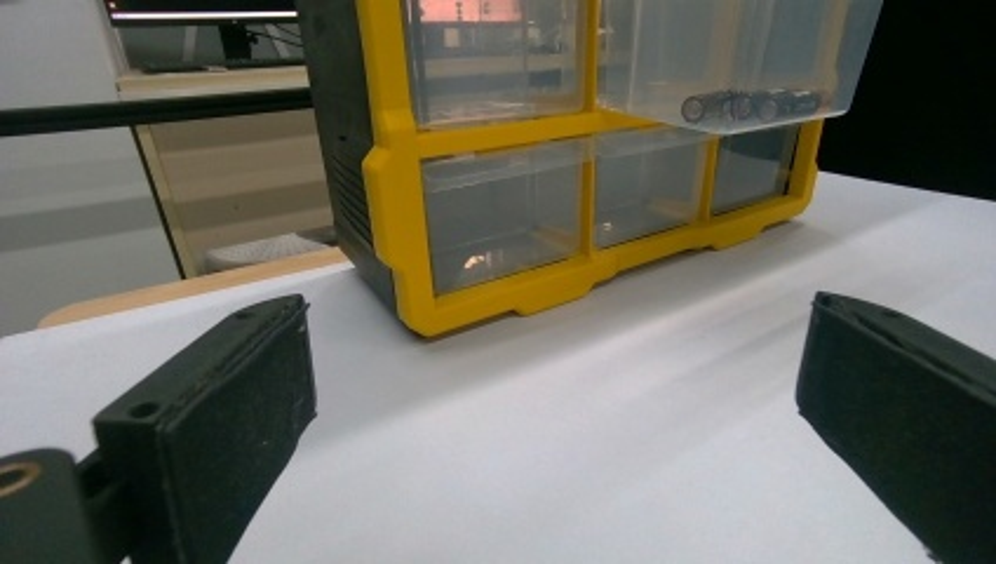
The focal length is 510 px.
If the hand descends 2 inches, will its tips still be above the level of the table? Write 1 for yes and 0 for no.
1
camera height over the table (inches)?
6.5 inches
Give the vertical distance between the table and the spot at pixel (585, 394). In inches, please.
0.0 inches
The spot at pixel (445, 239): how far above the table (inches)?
2.4 inches
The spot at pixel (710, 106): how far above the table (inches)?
5.1 inches
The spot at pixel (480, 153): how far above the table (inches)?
4.3 inches
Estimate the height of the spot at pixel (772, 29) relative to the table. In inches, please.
6.4 inches
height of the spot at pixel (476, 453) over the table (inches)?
0.0 inches
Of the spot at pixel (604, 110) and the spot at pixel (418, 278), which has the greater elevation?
The spot at pixel (604, 110)
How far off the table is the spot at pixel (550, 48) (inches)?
6.2 inches
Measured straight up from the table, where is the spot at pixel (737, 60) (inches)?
5.9 inches
